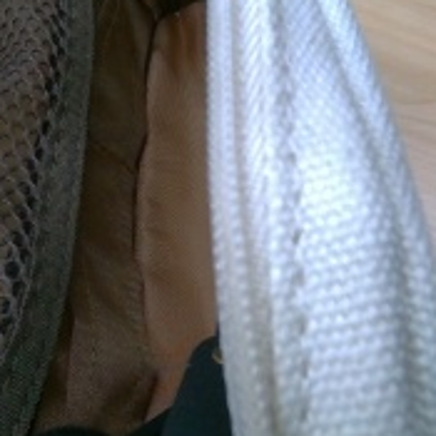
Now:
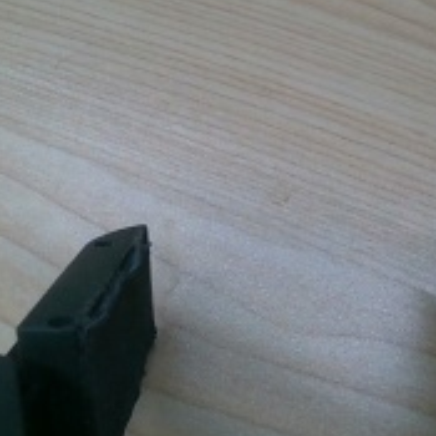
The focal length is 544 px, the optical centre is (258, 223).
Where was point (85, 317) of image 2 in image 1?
on the gripper
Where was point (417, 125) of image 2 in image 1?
out of view
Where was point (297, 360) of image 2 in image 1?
out of view
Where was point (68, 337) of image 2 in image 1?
on the gripper
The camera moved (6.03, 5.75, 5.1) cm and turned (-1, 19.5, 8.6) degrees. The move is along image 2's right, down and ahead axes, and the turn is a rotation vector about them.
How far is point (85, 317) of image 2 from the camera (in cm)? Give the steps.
In image 1: it moves with the camera, so can't triangulate
Estimated depth ≈ 6.5 cm
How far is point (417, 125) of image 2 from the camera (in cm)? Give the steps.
In image 1: out of view, so can't triangulate
Estimated depth ≈ 13.4 cm
